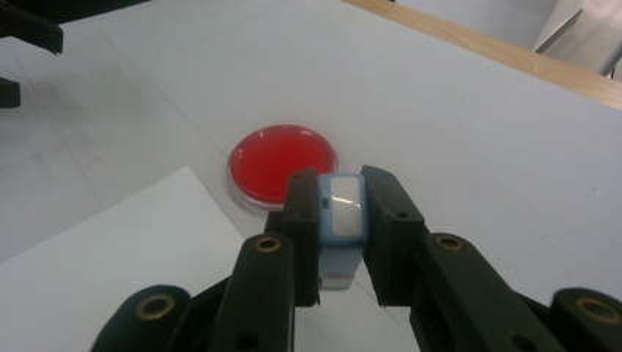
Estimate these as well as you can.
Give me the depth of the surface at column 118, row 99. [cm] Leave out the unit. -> 30.8
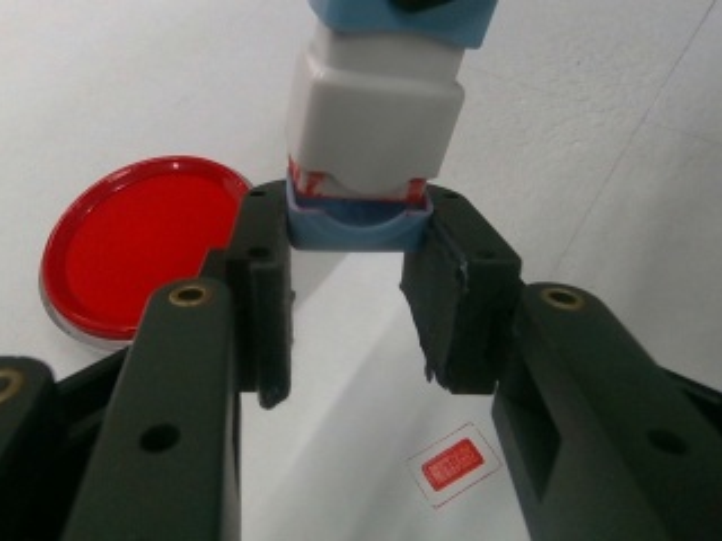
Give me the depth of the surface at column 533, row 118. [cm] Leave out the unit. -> 20.6
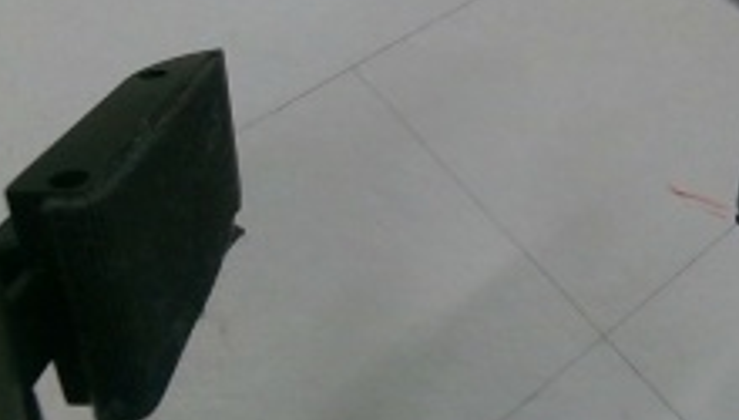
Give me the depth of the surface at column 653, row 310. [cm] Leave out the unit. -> 15.0
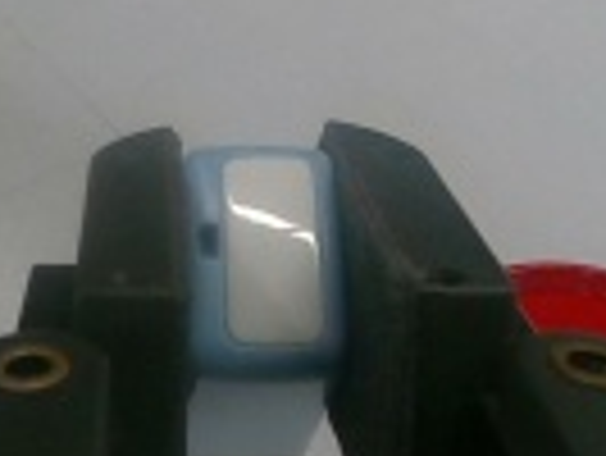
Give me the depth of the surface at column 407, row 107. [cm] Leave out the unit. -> 31.2
